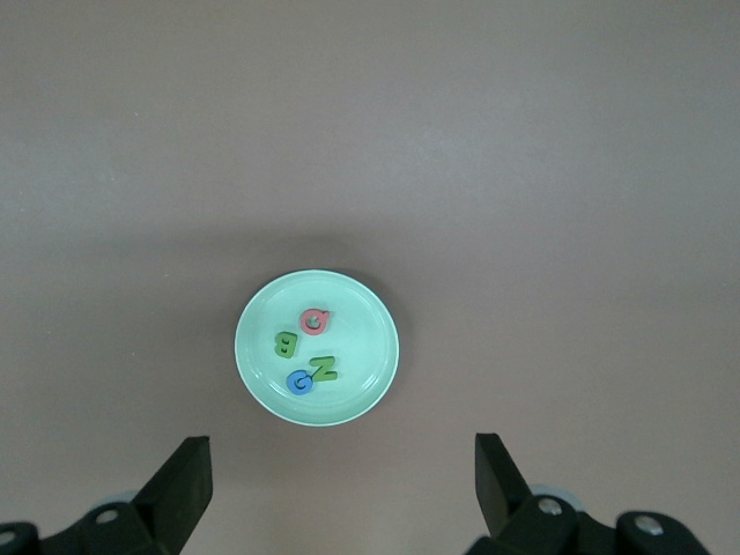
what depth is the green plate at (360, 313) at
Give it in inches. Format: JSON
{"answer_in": 21.8}
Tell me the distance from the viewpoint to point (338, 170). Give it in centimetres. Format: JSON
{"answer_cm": 52.6}
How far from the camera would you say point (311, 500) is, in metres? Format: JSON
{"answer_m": 0.604}
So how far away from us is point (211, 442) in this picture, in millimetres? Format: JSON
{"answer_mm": 589}
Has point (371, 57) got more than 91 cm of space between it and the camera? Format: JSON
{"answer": false}
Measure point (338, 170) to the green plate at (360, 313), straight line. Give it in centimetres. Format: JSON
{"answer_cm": 17.4}
